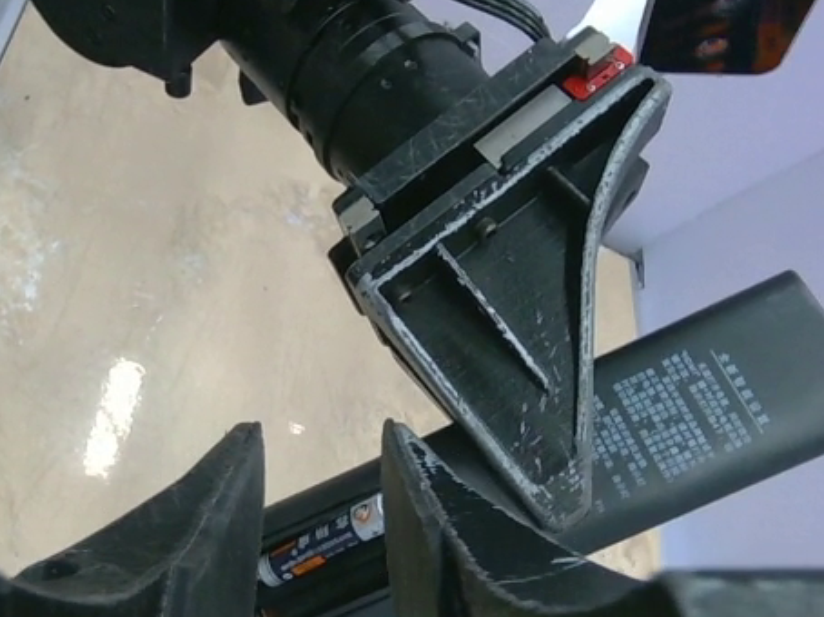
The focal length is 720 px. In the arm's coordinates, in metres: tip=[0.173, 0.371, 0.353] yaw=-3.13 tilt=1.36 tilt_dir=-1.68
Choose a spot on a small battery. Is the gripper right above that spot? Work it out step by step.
Small battery: pixel (358, 525)
Where the gripper would land: (24, 600)
Offset right in the picture ~ 0.036 m
Offset up in the picture ~ -0.006 m (as if seen from straight overhead; perspective puts the point's pixel above the landing spot)
Picture right, in the arm's axes = (cos(yaw), sin(yaw)) = (cos(-3.13), sin(-3.13)) = (-1.000, -0.012)
Picture up, in the arm's axes = (-sin(yaw), cos(yaw)) = (0.012, -1.000)
Move = offset right * picture right + offset up * picture up = 0.036 * (-1.000, -0.012) + (-0.006) * (0.012, -1.000) = (-0.036, 0.006) m
New position = tip + move = (0.173, 0.371) + (-0.036, 0.006) = (0.137, 0.377) m
Distance to move = sqrt((-0.036)**2 + 0.006**2) = 0.036 m
Lined up (within 0.02 m)? 0.036 >= 0.02, so no
